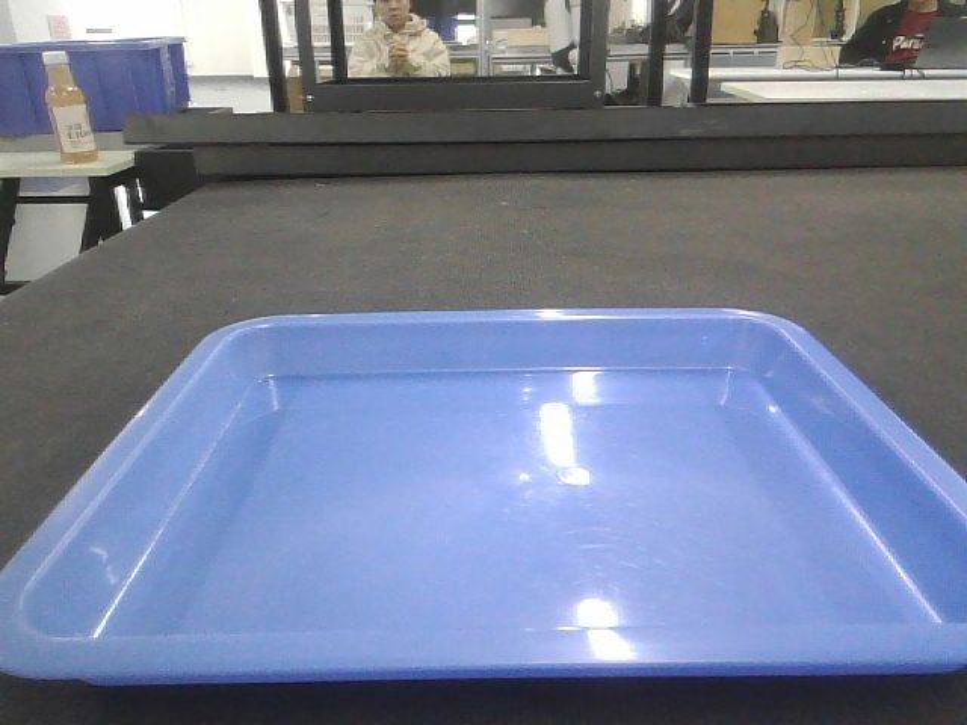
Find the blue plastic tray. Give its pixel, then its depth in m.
(691, 491), 0.320 m
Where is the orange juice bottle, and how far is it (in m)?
(76, 139), 1.394 m
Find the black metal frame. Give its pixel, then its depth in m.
(588, 91), 1.699 m
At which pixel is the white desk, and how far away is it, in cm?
(756, 82), 302.9 cm
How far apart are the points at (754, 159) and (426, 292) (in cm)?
59.9
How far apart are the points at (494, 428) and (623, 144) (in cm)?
69.2
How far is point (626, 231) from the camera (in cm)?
71.9
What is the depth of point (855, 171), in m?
0.942
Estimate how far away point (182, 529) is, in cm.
30.5
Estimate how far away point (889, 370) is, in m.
0.437
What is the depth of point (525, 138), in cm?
96.8
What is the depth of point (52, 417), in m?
0.403
